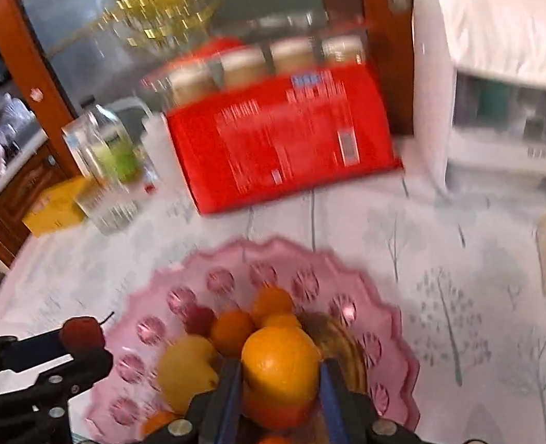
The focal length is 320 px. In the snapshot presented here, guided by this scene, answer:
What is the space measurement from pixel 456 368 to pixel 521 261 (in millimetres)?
167

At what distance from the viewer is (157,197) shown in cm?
51.8

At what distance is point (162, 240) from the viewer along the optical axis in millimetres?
433

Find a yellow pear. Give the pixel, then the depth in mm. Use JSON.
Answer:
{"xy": [186, 369], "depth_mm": 219}

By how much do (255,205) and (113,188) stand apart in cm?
22.9

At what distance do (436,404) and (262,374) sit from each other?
20.6cm

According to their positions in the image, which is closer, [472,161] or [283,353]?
[283,353]

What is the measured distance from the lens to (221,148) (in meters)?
0.38

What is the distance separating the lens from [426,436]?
19.4 centimetres

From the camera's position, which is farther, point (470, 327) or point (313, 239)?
point (313, 239)

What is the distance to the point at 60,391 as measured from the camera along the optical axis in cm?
10.7

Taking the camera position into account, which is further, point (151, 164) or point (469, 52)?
point (151, 164)

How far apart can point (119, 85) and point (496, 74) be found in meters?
0.61

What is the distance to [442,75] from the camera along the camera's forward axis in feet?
0.91

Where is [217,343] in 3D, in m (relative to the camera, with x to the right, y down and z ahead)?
(-0.049, 0.103, 0.254)

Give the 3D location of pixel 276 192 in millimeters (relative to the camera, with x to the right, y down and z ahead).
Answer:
(5, -39, 412)

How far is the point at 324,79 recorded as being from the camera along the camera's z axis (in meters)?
0.36

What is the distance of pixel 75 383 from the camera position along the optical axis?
12.4 centimetres
